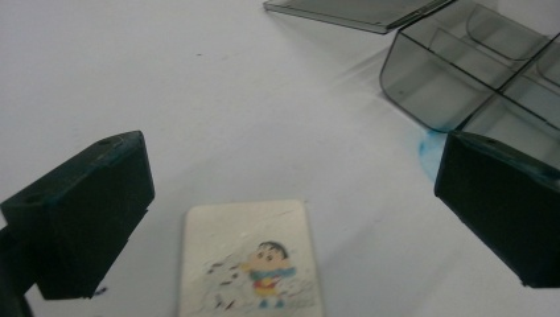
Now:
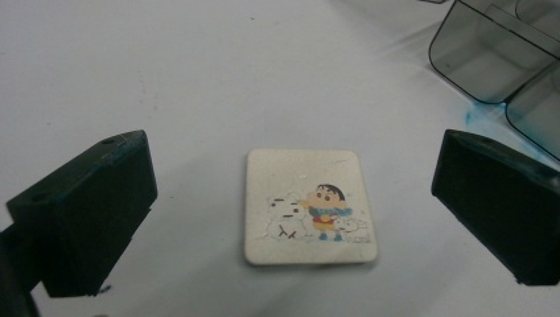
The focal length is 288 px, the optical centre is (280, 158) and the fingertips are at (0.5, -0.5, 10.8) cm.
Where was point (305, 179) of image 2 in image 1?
[246, 238]
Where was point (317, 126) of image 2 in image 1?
[262, 173]
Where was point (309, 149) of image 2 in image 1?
[252, 202]
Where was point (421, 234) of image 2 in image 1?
[372, 288]
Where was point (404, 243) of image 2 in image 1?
[353, 300]
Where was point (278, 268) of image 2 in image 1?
out of view
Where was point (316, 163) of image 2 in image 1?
[258, 217]
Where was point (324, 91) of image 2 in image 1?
[272, 132]
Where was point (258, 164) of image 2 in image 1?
[196, 224]
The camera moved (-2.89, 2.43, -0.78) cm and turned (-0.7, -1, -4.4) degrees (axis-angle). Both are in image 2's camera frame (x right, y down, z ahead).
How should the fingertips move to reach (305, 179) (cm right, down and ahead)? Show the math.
Match in image 1: (246, 238)
Lens distortion: small
Corrected for the turn = (246, 238) rotated by (0.7, 1, 4.4) degrees = (245, 231)
Parallax in x = 245 - 305 = -60 px
Pixels from centre = 245 - 280 = -35 px
Depth = (focal length · move right - pixels from centre · move ahead) / parallax = (288 · (-2.89) - (-35) · (-0.78)) / (-60) = (-832.32 - 27.3) / (-60) = -859.62 / (-60) = 14.3 cm
Right of the camera = (x - centre x) · depth / focal length = (305 - 280) · 14.3 / 288 = 1.2 cm
Down from the camera = (y - centre y) · depth / focal length = (179 - 158) · 14.3 / 288 = 1.0 cm
From the fingertips = (right, down, depth) - fingertips = (1.2, 1.0, 14.3) - (0.5, -0.5, 10.8) = (0.7, 1.5, 3.5) cm
Is that point where the fingertips would close? no
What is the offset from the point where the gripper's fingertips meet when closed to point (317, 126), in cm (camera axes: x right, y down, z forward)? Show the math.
Match in image 1: (262, 173)
Lens distortion: small
Corrected for the turn = (262, 173) rotated by (0.7, 1, 4.4) degrees = (266, 168)
Parallax in x = 266 - 317 = -51 px
Pixels from centre = 266 - 280 = -14 px
Depth = (focal length · move right - pixels from centre · move ahead) / parallax = (288 · (-2.89) - (-14) · (-0.78)) / (-51) = (-832.32 - 10.92) / (-51) = -843.24 / (-51) = 16.5 cm
Right of the camera = (x - centre x) · depth / focal length = (317 - 280) · 16.5 / 288 = 2.1 cm
Down from the camera = (y - centre y) · depth / focal length = (126 - 158) · 16.5 / 288 = -1.8 cm
From the fingertips = (right, down, depth) - fingertips = (2.1, -1.8, 16.5) - (0.5, -0.5, 10.8) = (1.6, -1.3, 5.7) cm
Is that point where the fingertips would close? no
